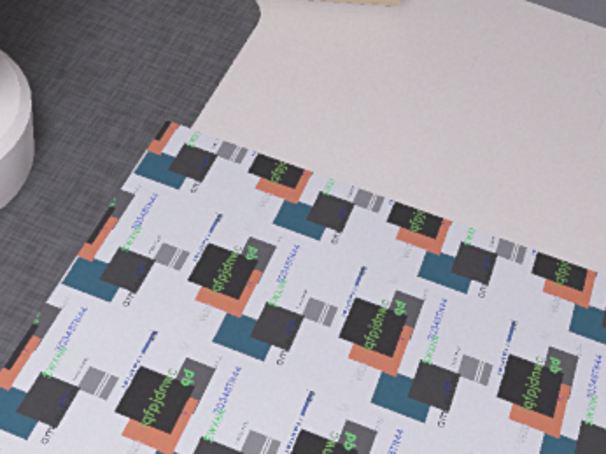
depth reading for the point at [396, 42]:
55.4 cm.
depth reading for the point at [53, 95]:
50.3 cm.
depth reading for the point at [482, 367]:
44.0 cm.
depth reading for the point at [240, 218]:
47.2 cm.
